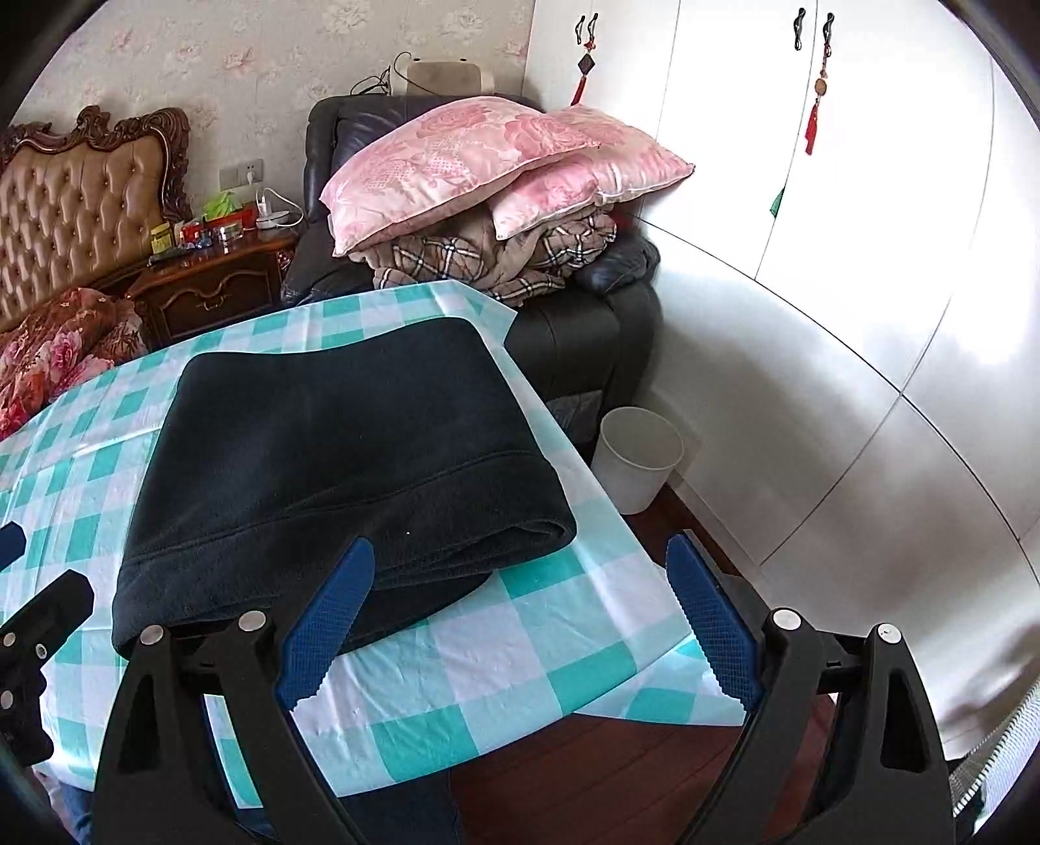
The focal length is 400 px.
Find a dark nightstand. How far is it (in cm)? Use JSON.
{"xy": [218, 286], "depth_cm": 84.5}
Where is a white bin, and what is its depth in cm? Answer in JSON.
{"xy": [641, 447], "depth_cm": 109.5}
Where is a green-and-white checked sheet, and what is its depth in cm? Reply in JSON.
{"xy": [558, 632], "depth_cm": 23.9}
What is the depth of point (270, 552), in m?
0.23
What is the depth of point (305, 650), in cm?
6.6
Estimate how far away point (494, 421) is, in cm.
28.1
